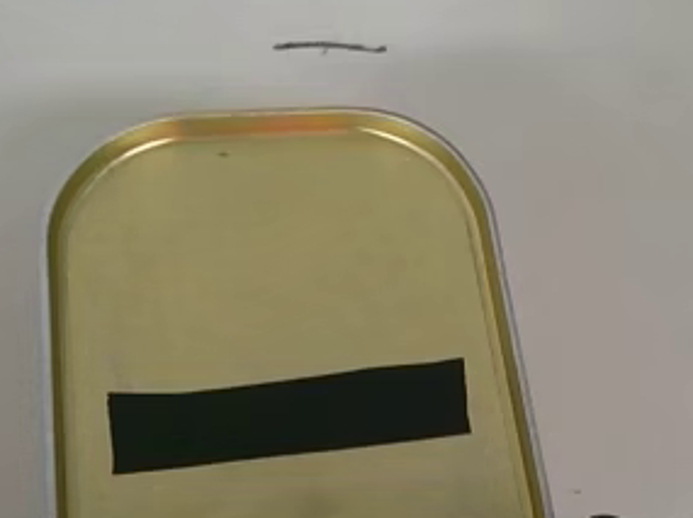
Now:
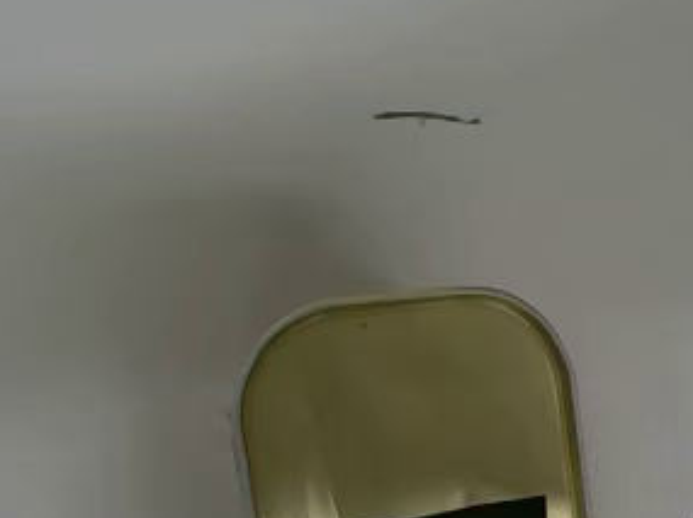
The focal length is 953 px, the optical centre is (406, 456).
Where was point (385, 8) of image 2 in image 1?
out of view
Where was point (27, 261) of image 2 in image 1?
out of view
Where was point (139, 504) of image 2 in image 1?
[19, 436]
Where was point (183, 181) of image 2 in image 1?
[74, 110]
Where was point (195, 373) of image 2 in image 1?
hidden
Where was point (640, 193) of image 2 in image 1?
[562, 115]
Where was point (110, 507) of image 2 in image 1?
out of view
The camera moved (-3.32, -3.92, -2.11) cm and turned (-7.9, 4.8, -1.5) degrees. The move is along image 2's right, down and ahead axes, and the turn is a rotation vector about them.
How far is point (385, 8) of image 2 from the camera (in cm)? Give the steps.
Match in image 1: out of view, so can't triangulate
Estimated depth ≈ 19.6 cm
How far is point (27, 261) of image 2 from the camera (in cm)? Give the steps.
Match in image 1: out of view, so can't triangulate
Estimated depth ≈ 18.3 cm
